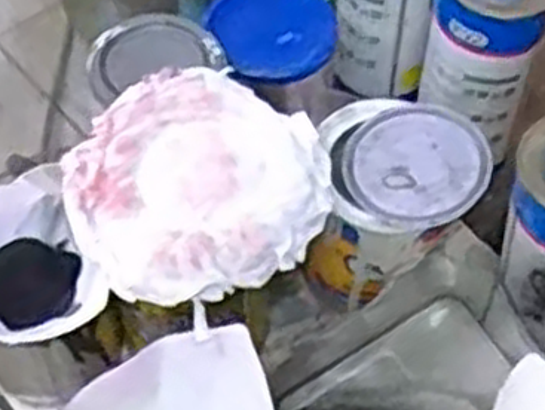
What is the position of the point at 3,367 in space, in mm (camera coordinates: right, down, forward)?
(-186, 113, 752)

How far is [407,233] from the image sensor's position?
69.4 cm

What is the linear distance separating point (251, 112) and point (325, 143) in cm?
5.4

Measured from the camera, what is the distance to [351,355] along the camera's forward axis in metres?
0.780

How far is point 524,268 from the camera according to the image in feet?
2.237

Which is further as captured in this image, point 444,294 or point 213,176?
point 444,294

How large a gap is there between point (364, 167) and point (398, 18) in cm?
16.7

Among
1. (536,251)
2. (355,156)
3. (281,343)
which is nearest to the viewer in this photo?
(536,251)

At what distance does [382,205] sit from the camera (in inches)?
27.44

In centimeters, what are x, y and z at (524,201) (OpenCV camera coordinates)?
(15.4, -0.2, 64.4)

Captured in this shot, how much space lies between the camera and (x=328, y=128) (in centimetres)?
73.9

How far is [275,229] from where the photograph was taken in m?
0.655

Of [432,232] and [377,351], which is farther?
[377,351]

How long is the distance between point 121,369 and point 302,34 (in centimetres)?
31.6

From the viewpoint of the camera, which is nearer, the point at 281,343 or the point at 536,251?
the point at 536,251

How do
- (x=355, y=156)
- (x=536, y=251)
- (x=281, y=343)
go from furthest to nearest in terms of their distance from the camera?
1. (x=281, y=343)
2. (x=355, y=156)
3. (x=536, y=251)

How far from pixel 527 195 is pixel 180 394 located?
0.243 m

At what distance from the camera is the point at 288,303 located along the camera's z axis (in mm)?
800

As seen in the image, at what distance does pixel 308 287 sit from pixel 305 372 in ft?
0.240

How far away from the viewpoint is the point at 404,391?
0.758m

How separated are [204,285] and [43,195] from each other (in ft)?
0.520

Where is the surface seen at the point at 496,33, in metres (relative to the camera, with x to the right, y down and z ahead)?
(0.157, -0.120, 0.737)

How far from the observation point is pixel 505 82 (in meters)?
0.787
